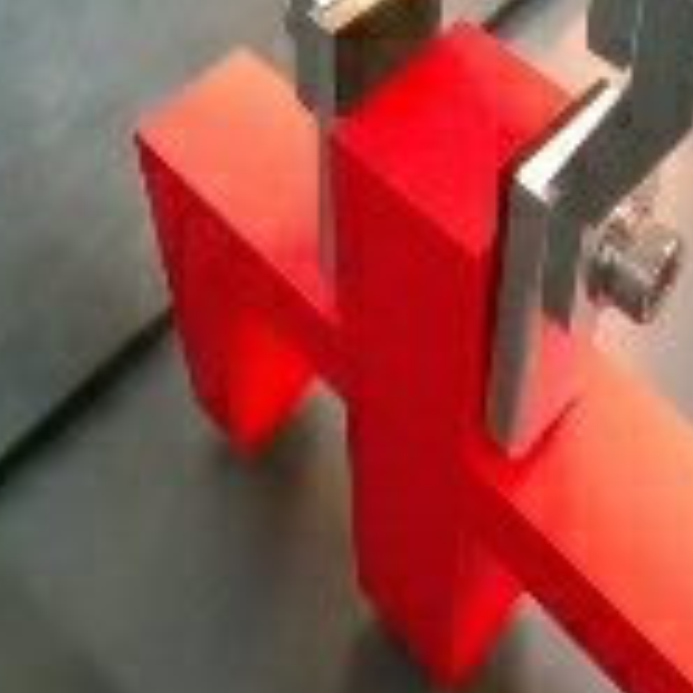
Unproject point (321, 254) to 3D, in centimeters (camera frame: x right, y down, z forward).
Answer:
(-0.4, -1.2, 15.9)

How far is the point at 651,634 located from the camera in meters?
0.125

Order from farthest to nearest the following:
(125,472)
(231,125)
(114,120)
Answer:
(114,120)
(125,472)
(231,125)

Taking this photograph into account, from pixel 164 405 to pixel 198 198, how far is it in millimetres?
80

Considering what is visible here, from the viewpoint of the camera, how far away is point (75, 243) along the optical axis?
25.0 cm

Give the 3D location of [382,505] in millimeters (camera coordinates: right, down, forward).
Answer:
(7, 24, 176)

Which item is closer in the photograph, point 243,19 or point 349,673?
point 349,673

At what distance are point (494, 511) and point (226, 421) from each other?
3.82 inches

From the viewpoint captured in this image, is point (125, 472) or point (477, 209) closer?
point (477, 209)

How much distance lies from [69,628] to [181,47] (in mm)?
134

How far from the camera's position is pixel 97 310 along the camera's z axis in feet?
0.822

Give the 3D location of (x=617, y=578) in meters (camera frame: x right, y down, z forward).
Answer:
(0.042, 0.027, 0.130)

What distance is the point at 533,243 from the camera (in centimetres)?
11.4

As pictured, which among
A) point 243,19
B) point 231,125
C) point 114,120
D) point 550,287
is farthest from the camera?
point 243,19

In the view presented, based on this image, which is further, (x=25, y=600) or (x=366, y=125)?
(x=25, y=600)

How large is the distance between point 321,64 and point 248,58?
7.3cm

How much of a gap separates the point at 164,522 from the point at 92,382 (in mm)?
42

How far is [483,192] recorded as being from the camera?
12.6cm

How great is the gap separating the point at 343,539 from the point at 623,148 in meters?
0.132

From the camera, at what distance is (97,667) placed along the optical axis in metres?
0.202

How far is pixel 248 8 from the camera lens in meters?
0.284

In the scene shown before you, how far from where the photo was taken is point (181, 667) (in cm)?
20.5

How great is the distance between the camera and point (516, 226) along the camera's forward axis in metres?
0.116
